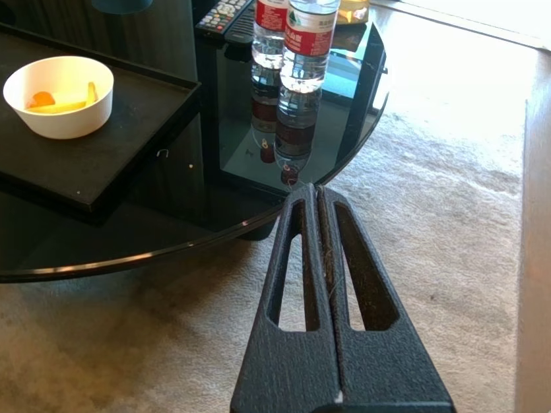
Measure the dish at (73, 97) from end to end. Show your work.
Physical size ≈ 11.9 cm
Opposite edges: (4, 97), (112, 97)
Size in the image = 112 - 4 = 108 px
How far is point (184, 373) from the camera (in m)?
0.768
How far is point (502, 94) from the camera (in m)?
1.446
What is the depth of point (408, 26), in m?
1.691
